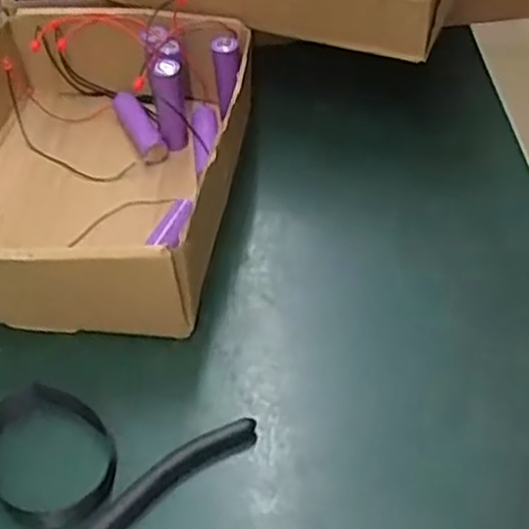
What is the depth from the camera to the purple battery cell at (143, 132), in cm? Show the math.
Edge pixels: (120, 92), (160, 162)
True span across the line of sight: about 5.7 cm
Apparent span = sqrt((160 - 120)^2 + (162 - 92)^2) = 81 px
Focal length: about 760 px
Depth = focal length * true span / apparent span = 760 * 5.7 / 81 = 53.5 cm
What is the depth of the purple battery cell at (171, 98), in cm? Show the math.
Edge pixels: (165, 56), (172, 151)
True span across the line of sight: about 6.5 cm
Apparent span = sqrt((172 - 165)^2 + (151 - 56)^2) = 95 px
Depth = focal length * true span / apparent span = 760 * 6.5 / 95 = 52.0 cm
